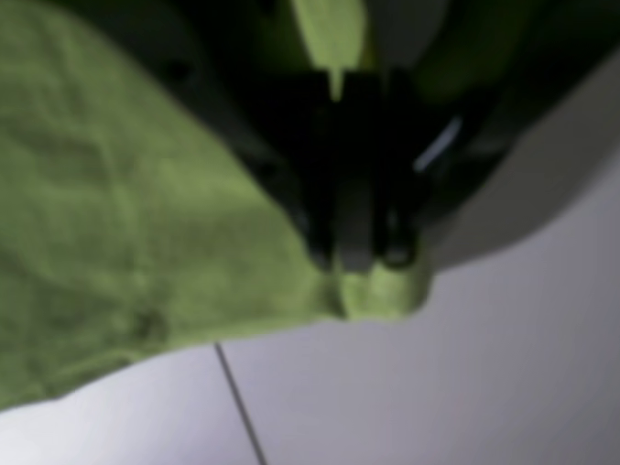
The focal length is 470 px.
Which one is less deep in the scene, the surface at column 107, row 373 or the surface at column 559, row 163?
the surface at column 559, row 163
how far between the surface at column 107, row 373 and the surface at column 139, row 103
(Unit: centimeters) Roughly is fine. Spell it out.
nine centimetres
How far does the camera sit from the surface at column 483, row 464, in centimeters? Roughly is fine. Spell it out.
fourteen centimetres
What distance is the surface at column 168, row 349 from the camera at, in centimeters? Roughly is fine. Spell it out.
seventeen centimetres
How far would I have to move to get from the surface at column 135, row 148 to the surface at column 168, row 349 in a straight line, in centimeters? Roughly is fine. Spell it out.
seven centimetres
In this picture, how far from the camera is the surface at column 135, row 148, in centimeters? Roughly is fine. Spell it out.
seventeen centimetres
Depth of the surface at column 139, row 103 from the viewer, in centimeters? Roughly is fine. Spell it out.
sixteen centimetres
